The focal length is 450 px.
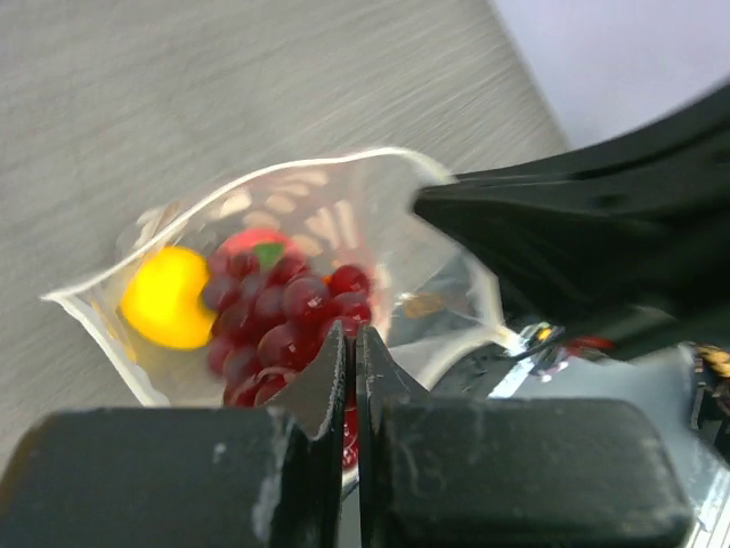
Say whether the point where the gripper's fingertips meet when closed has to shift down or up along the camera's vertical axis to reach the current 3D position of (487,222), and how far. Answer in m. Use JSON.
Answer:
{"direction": "up", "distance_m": 0.040}

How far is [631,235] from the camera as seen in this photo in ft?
0.461

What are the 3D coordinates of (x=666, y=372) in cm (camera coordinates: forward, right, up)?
(68.1, 46.2, -14.8)

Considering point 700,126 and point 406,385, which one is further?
point 700,126

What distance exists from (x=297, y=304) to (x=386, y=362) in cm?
7.6

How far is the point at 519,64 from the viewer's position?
24.56 inches

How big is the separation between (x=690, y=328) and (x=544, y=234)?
54 millimetres

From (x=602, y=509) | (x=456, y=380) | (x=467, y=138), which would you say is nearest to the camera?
(x=602, y=509)

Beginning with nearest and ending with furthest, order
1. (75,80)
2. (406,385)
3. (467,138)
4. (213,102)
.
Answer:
1. (406,385)
2. (75,80)
3. (213,102)
4. (467,138)

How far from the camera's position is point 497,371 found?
511mm

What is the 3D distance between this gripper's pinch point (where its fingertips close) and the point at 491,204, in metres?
0.071

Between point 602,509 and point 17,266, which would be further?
point 17,266

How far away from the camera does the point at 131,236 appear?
34.9cm

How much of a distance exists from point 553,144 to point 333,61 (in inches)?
13.53

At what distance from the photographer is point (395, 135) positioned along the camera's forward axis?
1.627ft

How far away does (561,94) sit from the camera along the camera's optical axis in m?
0.644

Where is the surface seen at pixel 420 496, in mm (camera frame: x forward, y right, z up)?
(31, 4, -15)

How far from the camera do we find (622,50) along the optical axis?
56.9cm

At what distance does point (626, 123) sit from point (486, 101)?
20.8 centimetres

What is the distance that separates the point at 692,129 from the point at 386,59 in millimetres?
434

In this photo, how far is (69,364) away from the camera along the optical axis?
321 mm

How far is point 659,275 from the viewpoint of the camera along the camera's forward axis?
13.9cm

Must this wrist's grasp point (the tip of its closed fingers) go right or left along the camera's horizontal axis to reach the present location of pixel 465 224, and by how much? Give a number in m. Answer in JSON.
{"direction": "right", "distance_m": 0.044}

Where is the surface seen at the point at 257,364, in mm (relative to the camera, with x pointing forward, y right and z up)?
(176, -43, -35)

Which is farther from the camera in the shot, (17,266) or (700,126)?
(17,266)

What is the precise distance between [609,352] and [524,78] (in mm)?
564

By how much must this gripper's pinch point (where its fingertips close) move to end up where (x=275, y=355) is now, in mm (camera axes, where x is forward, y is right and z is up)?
(18, -31, -11)
